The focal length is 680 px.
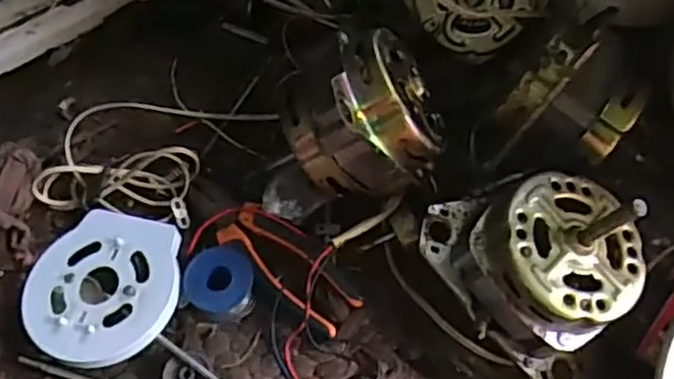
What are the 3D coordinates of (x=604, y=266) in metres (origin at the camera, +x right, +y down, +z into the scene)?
(0.187, 0.054, 0.475)

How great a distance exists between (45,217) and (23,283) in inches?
2.53

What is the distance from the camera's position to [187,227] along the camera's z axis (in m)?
0.580

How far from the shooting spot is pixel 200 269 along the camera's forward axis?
1.775 feet

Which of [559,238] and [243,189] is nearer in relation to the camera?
[559,238]

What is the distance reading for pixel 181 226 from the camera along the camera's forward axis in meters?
0.580

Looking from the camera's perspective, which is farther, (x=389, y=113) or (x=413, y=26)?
(x=413, y=26)

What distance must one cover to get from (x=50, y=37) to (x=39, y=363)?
0.991 ft

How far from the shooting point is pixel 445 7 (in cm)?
62.8

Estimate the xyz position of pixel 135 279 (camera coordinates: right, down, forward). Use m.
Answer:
(-0.159, 0.071, 0.534)

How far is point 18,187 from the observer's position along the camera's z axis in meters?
0.569

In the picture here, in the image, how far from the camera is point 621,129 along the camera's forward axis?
1.771ft

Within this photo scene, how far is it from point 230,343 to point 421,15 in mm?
342

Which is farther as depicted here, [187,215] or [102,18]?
[102,18]

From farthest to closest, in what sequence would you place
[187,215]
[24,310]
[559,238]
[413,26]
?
[413,26], [187,215], [24,310], [559,238]

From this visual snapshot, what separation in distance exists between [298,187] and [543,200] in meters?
0.201

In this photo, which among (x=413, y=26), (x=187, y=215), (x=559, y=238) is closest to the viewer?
(x=559, y=238)

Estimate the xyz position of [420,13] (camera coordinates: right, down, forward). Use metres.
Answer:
(0.077, -0.164, 0.635)

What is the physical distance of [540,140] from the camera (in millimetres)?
555

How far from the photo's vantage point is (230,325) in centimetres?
54.7

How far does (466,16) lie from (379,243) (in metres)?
0.228

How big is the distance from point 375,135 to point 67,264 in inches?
10.65

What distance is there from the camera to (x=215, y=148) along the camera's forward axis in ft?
2.002
